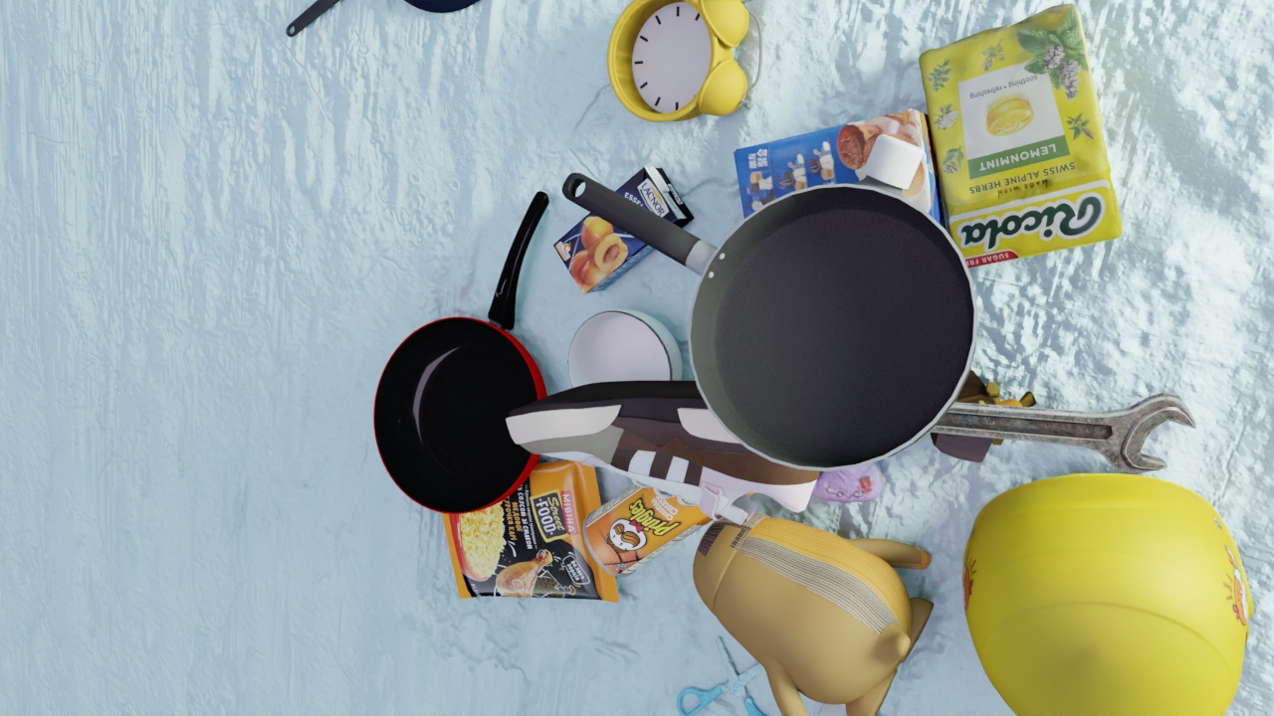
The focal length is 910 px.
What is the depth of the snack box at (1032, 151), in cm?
70.5
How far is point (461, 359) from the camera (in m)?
0.938
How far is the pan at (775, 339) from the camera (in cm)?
68.7
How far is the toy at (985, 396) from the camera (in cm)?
74.8
